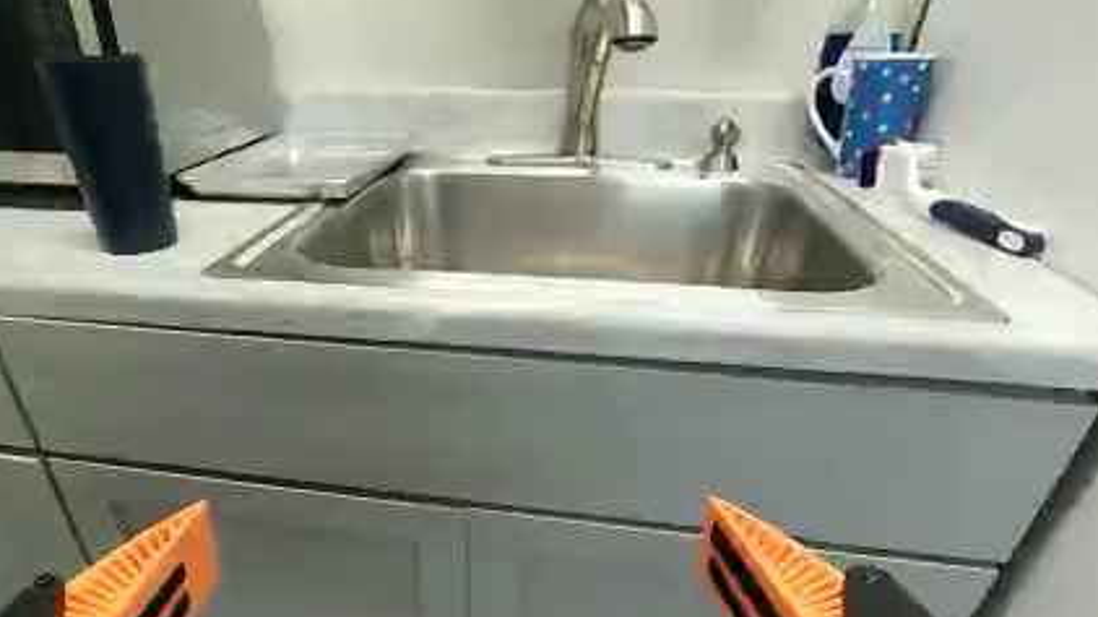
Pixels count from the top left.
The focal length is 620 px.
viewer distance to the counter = 47.2 cm.
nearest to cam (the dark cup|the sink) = The dark cup.
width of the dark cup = 7.7 cm.
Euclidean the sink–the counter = 45.5 cm.
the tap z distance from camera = 78.9 cm.
